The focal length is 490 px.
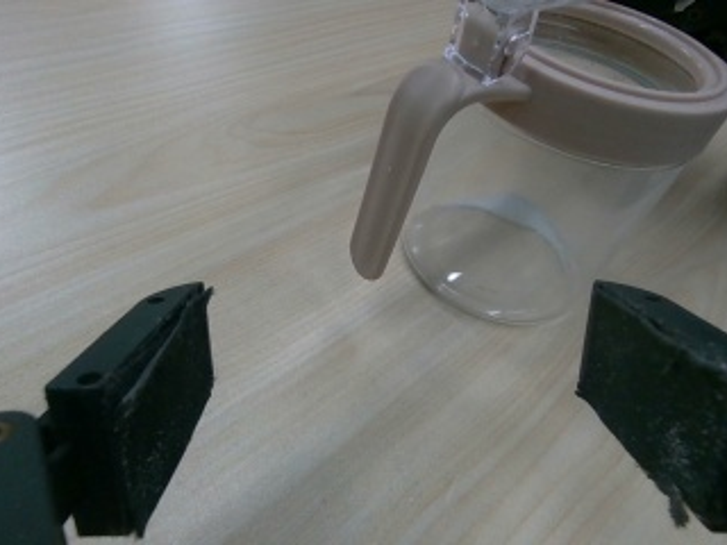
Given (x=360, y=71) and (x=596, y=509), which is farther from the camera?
(x=360, y=71)

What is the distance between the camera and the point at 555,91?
0.394ft

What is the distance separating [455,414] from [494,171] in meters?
0.079

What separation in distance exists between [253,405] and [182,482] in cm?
2.9

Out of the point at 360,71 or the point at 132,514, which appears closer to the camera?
the point at 132,514

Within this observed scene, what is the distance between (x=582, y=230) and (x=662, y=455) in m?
0.093

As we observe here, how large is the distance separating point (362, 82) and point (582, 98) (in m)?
0.207

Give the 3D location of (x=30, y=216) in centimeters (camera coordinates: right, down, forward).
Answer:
(-12.6, -2.1, 18.4)

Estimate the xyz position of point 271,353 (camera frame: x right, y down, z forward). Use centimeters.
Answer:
(-3.0, 2.7, 16.3)

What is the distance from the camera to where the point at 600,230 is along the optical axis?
0.158m

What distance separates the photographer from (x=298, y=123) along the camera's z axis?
258mm

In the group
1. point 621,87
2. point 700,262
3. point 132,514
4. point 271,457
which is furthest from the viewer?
point 700,262

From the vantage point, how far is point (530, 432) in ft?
0.526

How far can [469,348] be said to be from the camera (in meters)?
0.179

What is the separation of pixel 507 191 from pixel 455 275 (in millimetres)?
39

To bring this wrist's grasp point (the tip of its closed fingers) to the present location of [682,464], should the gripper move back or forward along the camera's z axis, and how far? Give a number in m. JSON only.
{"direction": "back", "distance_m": 0.039}

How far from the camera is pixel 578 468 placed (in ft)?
0.507

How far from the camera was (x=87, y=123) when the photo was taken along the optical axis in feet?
0.746

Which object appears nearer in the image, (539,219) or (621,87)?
(621,87)

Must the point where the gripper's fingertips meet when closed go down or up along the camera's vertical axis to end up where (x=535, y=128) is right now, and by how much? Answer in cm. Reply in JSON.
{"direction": "up", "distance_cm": 4.5}

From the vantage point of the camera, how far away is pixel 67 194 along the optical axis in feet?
0.639

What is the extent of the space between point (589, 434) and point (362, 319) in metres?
0.085

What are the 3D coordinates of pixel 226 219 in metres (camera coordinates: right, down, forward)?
(-0.056, -0.022, 0.201)

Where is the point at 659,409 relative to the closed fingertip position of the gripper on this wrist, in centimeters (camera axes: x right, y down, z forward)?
(3.9, 1.4, -3.5)

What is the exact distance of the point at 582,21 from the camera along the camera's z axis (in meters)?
0.168

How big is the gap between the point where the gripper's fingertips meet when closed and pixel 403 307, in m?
0.073

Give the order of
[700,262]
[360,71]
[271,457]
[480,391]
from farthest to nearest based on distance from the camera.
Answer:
[360,71] > [700,262] > [480,391] > [271,457]
